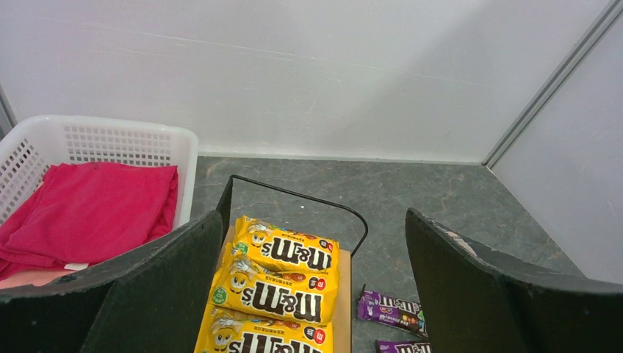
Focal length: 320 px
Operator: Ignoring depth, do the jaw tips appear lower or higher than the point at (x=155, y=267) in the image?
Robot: Higher.
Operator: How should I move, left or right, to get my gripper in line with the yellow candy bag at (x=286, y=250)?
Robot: Left.
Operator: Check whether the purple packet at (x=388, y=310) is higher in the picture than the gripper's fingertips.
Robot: No.
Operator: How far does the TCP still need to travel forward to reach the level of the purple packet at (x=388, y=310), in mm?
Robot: 75 millimeters.
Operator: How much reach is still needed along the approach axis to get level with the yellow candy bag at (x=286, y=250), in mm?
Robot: 76 millimeters.
